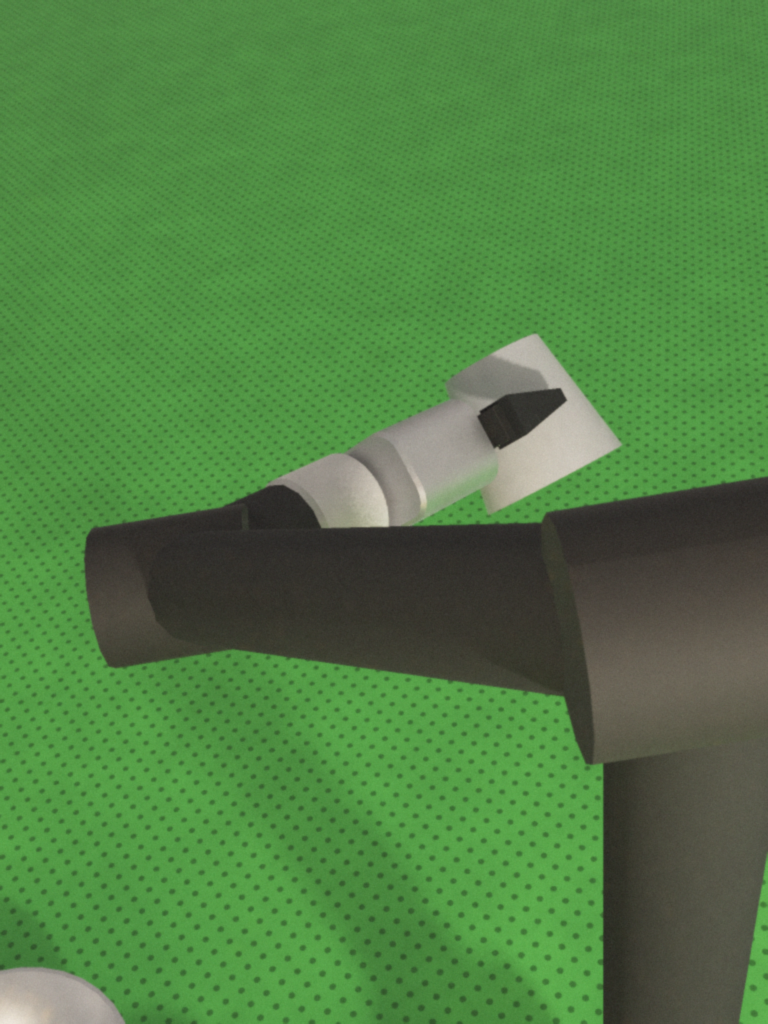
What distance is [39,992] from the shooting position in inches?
35.59

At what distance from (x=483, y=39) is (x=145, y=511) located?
116.9cm

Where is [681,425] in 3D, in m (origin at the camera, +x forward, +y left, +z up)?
(1.344, -0.300, 0.087)

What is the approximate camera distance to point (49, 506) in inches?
54.03

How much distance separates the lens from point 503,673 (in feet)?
1.276

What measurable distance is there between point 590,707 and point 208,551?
265 millimetres

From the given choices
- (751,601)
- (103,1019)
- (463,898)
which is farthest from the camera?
(463,898)

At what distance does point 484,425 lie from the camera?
2.265ft

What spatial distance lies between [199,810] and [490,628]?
0.728 meters

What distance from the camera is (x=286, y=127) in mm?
1985

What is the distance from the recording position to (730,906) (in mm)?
408

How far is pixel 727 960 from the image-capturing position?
434mm

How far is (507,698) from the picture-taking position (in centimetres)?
110.4

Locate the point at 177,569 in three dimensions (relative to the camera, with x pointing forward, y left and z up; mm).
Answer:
(567, 88, -24)

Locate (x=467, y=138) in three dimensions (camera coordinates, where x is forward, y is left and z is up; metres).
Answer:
(1.884, -0.118, 0.528)

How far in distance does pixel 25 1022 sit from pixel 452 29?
175.0 cm

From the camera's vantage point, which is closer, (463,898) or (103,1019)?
(103,1019)

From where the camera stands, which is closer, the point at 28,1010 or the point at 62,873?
the point at 28,1010

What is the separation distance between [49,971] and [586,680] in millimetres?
693

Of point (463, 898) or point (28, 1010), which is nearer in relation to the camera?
point (28, 1010)

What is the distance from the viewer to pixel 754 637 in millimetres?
313

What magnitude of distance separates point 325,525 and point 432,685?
0.503 m

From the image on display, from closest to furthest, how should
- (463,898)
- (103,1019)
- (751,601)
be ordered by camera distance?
(751,601)
(103,1019)
(463,898)
